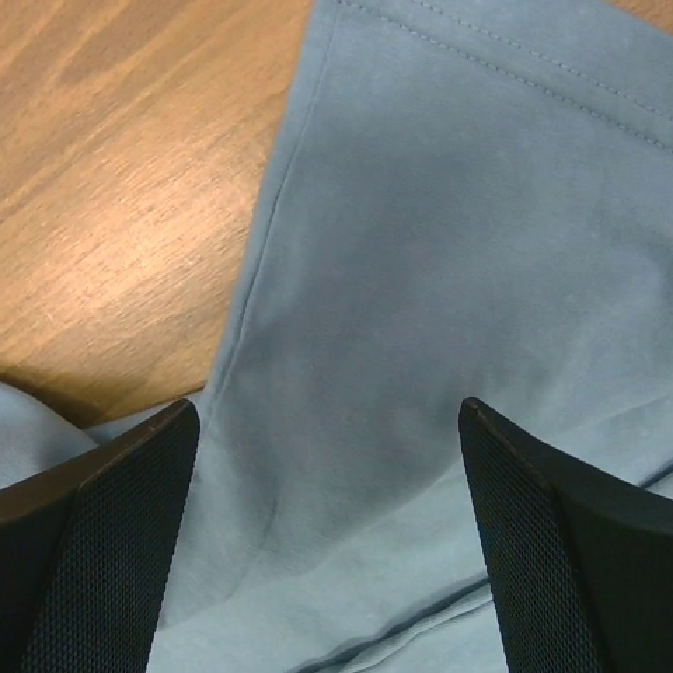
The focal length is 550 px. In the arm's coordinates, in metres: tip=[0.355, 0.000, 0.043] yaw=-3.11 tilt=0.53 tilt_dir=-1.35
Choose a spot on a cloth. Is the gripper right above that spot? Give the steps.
Cloth: at (526, 204)
Going straight down, the gripper lands at: (338, 370)
Offset right in the picture ≈ 0.054 m
Offset up in the picture ≈ 0.052 m
Picture right, in the arm's axes = (cos(yaw), sin(yaw)) = (cos(-3.11), sin(-3.11)) = (-1.000, -0.032)
Picture up, in the arm's axes = (-sin(yaw), cos(yaw)) = (0.032, -1.000)
Move = offset right * picture right + offset up * picture up = 0.054 * (-1.000, -0.032) + 0.052 * (0.032, -1.000) = (-0.052, -0.054) m
New position = tip + move = (0.355, 0.000) + (-0.052, -0.054) = (0.303, -0.054) m
Length of the move = sqrt((-0.052)^2 + (-0.054)^2) = 0.075 m
Lined up (within 0.02 m)? 0.075 >= 0.02, so no
